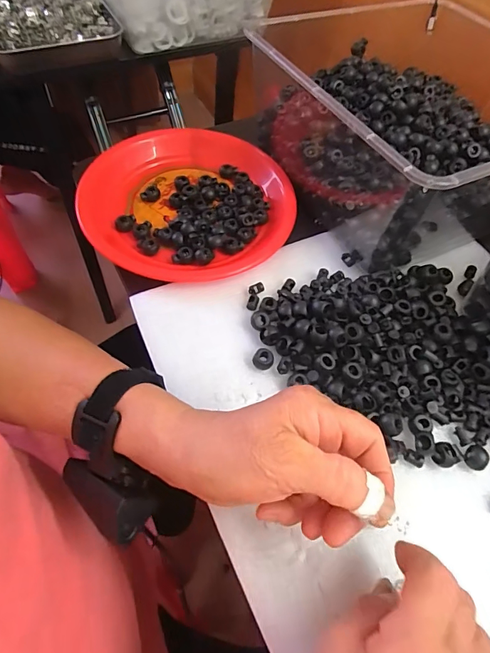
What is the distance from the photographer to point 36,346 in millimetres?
319

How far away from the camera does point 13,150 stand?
0.904 metres

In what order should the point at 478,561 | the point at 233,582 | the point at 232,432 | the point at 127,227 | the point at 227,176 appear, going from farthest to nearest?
the point at 233,582, the point at 227,176, the point at 127,227, the point at 478,561, the point at 232,432

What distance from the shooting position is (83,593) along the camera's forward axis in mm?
314

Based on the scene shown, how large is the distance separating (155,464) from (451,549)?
214 mm

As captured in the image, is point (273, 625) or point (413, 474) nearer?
point (273, 625)

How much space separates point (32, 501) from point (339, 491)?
21.6 cm

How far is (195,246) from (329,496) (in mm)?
270

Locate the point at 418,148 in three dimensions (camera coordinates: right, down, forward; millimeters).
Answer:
(176, -182, 404)

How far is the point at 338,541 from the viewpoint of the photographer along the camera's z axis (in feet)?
0.819

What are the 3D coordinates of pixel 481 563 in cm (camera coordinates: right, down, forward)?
(15.9, 15.7, 30.7)

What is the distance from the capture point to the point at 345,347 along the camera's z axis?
35.2 centimetres

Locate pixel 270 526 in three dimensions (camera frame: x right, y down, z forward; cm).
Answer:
(1.7, 13.5, 30.7)

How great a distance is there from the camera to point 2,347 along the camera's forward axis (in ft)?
1.038

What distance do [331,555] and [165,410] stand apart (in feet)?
0.498

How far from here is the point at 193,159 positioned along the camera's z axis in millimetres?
499

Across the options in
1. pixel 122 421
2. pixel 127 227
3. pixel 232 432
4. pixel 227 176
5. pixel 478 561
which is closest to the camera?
pixel 232 432

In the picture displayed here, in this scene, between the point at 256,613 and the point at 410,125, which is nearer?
the point at 256,613

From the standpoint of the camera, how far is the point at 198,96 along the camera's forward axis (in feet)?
5.990

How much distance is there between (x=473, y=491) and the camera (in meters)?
0.331

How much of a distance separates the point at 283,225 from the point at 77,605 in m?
0.356

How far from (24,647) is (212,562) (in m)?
0.770
